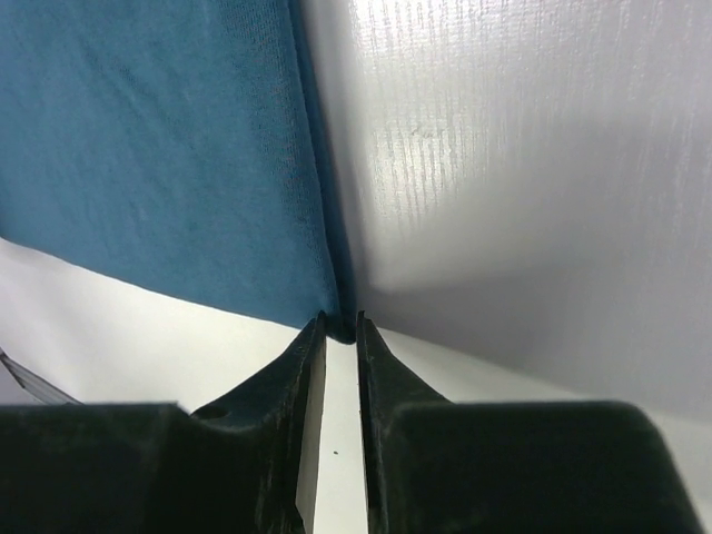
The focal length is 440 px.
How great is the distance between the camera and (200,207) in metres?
0.159

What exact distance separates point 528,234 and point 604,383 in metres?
0.049

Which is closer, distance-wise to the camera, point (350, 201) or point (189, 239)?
point (350, 201)

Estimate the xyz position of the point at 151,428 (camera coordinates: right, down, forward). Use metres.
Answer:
(-0.016, 0.012, 0.033)

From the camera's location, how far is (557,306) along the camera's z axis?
0.113m

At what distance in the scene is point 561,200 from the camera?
99 millimetres

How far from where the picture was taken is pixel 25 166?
0.225 meters

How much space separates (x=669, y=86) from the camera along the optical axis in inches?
3.07

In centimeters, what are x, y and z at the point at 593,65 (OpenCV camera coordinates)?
(4.5, -3.9, 8.2)

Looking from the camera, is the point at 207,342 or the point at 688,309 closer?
the point at 688,309

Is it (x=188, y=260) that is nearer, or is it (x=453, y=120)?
(x=453, y=120)

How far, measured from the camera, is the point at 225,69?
0.390 ft

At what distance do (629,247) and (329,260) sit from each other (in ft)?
0.272

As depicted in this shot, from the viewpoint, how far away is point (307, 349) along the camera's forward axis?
4.43 inches

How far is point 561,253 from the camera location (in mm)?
105

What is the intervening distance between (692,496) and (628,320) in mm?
62

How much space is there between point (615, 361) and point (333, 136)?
97 millimetres

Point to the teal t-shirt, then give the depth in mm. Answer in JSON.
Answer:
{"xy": [166, 166], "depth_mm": 158}
